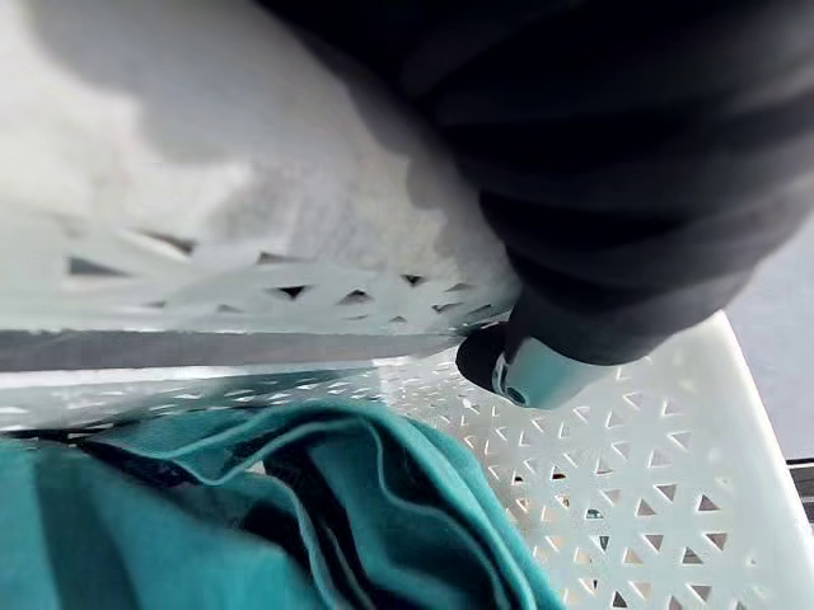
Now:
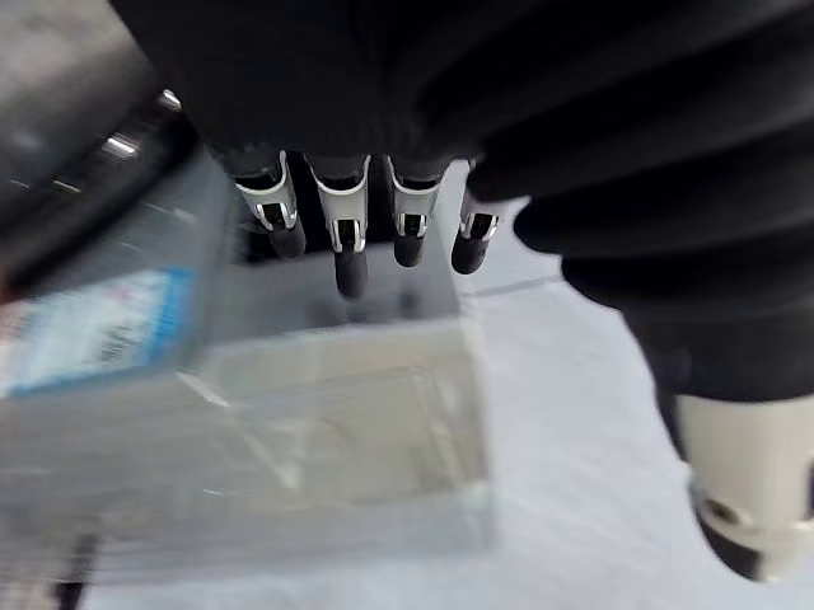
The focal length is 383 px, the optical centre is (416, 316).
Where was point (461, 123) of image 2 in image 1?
on the gripper
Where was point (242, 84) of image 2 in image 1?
on the gripper
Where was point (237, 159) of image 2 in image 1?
on the gripper
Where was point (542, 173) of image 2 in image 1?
on the gripper
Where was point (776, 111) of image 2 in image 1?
on the gripper
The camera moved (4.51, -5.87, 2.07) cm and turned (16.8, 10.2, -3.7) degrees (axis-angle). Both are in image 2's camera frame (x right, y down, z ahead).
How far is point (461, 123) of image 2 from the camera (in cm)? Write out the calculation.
Same point in image 1: it moves with the camera, so can't triangulate
Estimated depth ≈ 6.8 cm
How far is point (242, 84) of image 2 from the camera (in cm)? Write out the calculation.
Same point in image 1: it moves with the camera, so can't triangulate
Estimated depth ≈ 6.9 cm
